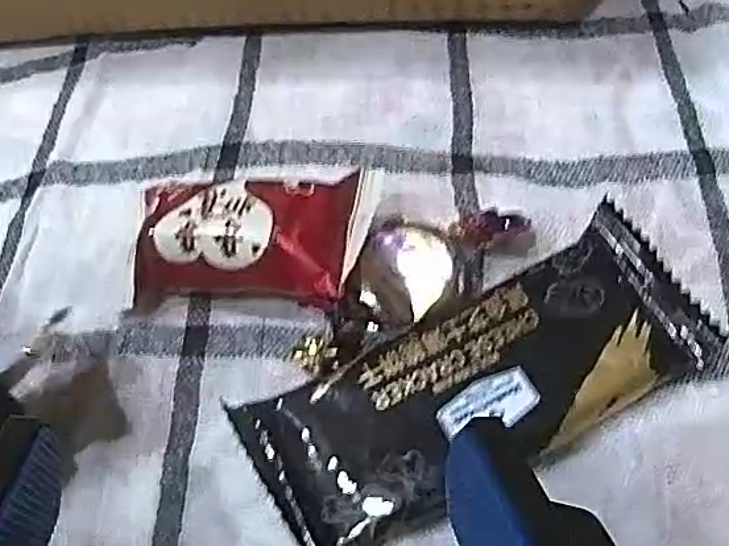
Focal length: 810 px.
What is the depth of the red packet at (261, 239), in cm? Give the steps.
Physical span ≈ 4.9 cm
Edges: (137, 240), (362, 239)
Span in pixels = sqrt((362 - 137)^2 + (240 - 239)^2) = 225 px
Depth = focal length * physical span / span in pixels = 810 * 4.9 / 225 = 17.6 cm
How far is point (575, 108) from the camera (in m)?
0.196
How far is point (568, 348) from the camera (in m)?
0.148
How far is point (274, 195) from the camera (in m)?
0.172
